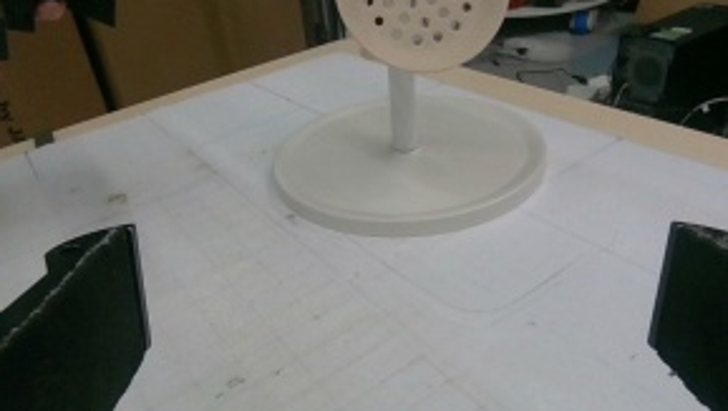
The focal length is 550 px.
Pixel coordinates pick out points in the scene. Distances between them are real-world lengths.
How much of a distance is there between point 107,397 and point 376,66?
1.940ft

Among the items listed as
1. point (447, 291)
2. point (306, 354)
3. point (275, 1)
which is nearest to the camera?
point (306, 354)

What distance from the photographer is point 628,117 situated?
47.1cm

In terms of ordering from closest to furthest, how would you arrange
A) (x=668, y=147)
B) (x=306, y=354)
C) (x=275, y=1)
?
1. (x=306, y=354)
2. (x=668, y=147)
3. (x=275, y=1)

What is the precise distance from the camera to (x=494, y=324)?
27.9cm

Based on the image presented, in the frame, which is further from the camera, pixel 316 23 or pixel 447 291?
pixel 316 23

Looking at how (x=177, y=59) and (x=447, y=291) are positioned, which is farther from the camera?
(x=177, y=59)

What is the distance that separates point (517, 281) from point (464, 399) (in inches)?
3.42

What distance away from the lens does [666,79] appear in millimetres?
1462

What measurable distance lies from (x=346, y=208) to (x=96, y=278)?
11.46 inches

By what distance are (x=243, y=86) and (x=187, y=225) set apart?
0.937 ft

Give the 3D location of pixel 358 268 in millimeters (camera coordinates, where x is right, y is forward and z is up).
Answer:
(-3, 327, -38)

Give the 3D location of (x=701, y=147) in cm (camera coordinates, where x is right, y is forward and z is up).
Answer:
(25.0, 41.7, 4.3)

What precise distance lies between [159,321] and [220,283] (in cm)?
4.2

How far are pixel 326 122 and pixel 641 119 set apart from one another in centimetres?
26.8

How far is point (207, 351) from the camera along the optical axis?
28.0 cm

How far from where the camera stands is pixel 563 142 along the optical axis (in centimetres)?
43.9

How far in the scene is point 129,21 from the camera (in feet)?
5.52

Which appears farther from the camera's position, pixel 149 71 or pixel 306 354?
pixel 149 71

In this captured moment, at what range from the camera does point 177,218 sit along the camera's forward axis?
0.40 meters

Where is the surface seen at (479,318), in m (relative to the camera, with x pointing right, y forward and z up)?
(0.059, 0.283, -0.059)

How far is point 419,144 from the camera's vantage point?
17.08 inches

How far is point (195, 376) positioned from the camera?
0.869ft
